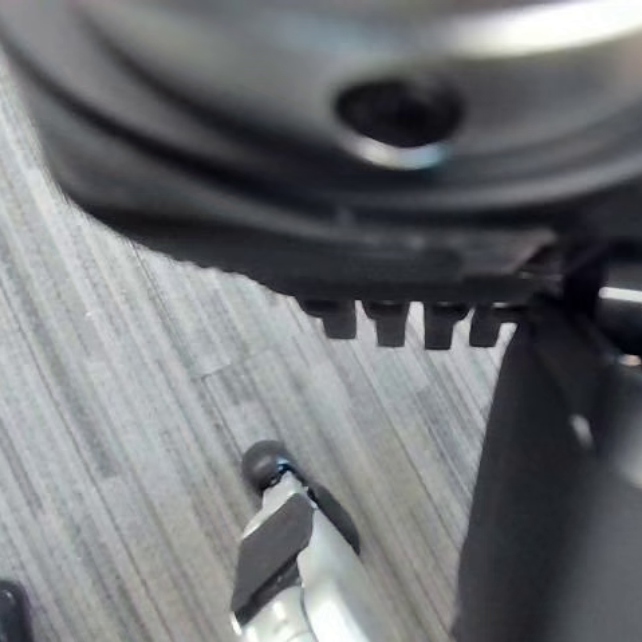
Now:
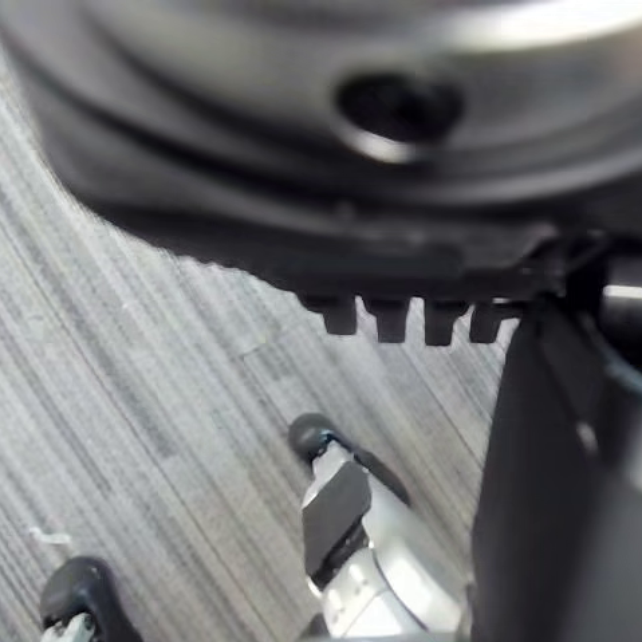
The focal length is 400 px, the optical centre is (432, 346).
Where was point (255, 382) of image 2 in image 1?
[213, 405]
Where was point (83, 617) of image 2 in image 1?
out of view
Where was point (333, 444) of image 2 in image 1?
[287, 475]
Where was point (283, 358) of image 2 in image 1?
[246, 382]
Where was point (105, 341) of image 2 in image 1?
[61, 348]
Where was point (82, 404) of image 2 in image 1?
[25, 411]
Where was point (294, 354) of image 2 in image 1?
[258, 379]
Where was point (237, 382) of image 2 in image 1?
[195, 403]
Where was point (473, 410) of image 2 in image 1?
[435, 452]
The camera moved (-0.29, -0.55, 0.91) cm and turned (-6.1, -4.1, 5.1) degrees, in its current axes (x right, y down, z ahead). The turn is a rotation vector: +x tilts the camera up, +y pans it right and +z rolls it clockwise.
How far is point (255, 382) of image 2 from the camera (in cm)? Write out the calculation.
In image 1: (213, 405)
Lens distortion: small
With the camera's turn undone = (213, 405) rotated by (6.1, 4.1, -5.1) degrees = (255, 378)
Shift in y = 378 - 382 = -4 px, too small to triangulate
Estimated depth ≈ 53.5 cm
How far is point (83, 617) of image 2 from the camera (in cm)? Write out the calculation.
In image 1: out of view, so can't triangulate
Estimated depth ≈ 42.5 cm
